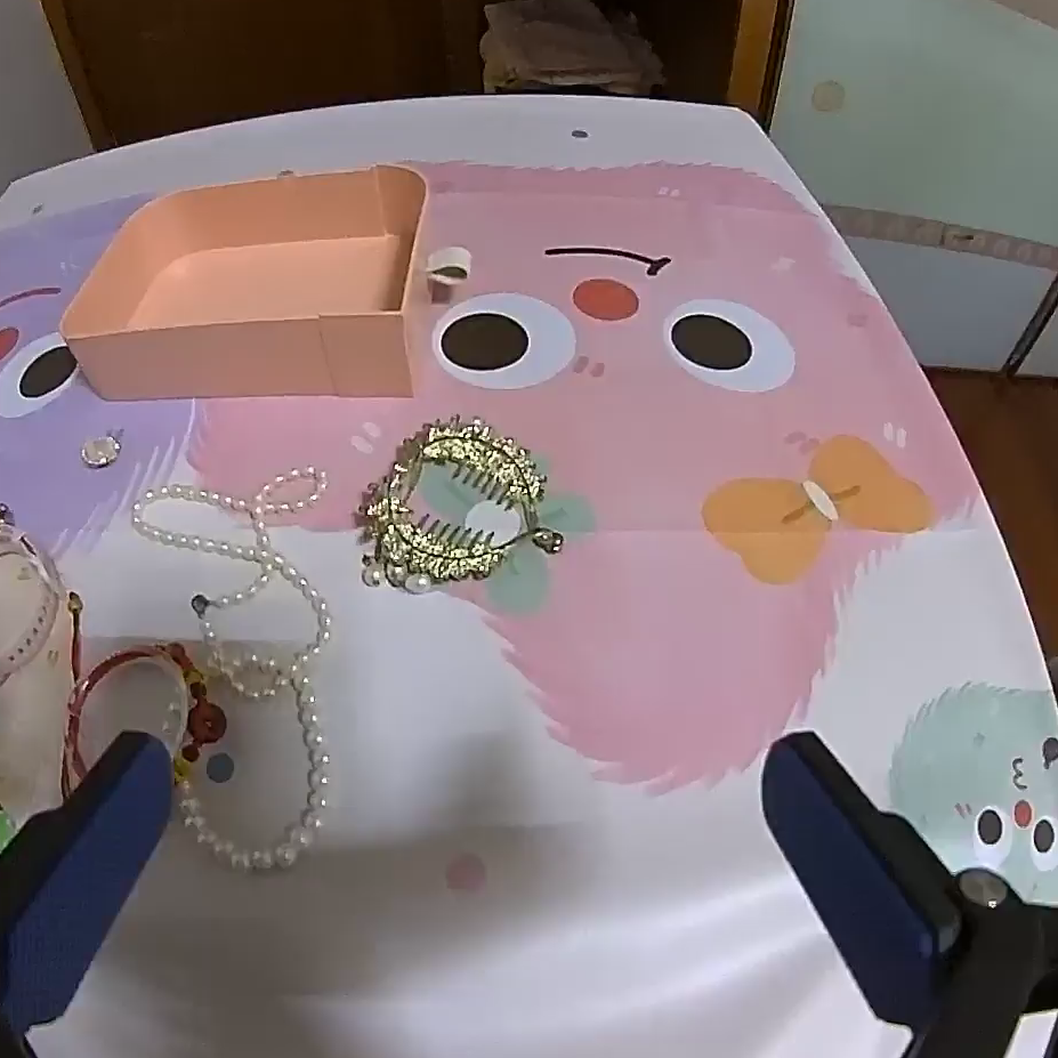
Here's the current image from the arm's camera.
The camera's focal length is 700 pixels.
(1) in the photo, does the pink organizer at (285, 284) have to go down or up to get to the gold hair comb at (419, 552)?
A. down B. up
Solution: A. down
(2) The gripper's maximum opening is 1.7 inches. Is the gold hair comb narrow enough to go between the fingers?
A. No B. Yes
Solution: A. No
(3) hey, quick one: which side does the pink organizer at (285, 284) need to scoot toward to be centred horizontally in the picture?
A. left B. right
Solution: B. right
